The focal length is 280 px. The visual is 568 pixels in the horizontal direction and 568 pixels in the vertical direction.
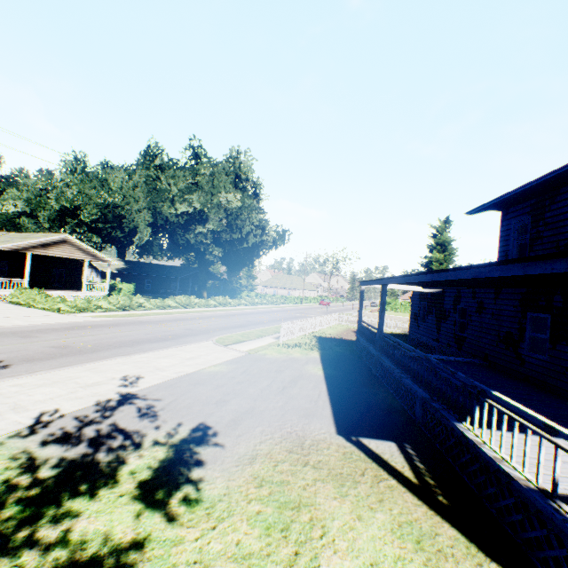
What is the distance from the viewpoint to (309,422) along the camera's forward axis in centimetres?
766

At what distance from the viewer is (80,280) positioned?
34.4 m

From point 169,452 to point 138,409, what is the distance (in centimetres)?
226

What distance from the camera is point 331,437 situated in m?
7.02

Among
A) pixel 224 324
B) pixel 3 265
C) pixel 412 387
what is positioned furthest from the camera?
pixel 3 265

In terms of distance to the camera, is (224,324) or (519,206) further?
(224,324)

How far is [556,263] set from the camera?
398 cm

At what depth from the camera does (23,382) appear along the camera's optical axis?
27.5 feet

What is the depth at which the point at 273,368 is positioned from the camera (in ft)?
40.7

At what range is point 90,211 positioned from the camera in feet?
168

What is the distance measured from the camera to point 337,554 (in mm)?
3896

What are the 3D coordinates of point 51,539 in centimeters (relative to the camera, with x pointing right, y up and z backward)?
(-306, -335, -373)

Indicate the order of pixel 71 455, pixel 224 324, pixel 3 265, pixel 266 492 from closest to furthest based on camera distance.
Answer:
pixel 266 492
pixel 71 455
pixel 224 324
pixel 3 265

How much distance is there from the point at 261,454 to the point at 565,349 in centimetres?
1020

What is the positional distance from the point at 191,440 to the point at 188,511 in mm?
2014

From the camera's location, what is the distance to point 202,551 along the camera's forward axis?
3752mm

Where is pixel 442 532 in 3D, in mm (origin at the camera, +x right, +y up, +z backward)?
(2467, -3876, -4422)

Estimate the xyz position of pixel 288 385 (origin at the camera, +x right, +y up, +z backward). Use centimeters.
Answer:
(18, -373, -1043)

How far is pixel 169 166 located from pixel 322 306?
4287cm

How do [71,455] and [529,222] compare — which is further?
[529,222]

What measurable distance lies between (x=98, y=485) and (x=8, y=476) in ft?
5.01

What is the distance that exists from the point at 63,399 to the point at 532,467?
34.3ft

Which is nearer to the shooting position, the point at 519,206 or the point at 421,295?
the point at 519,206
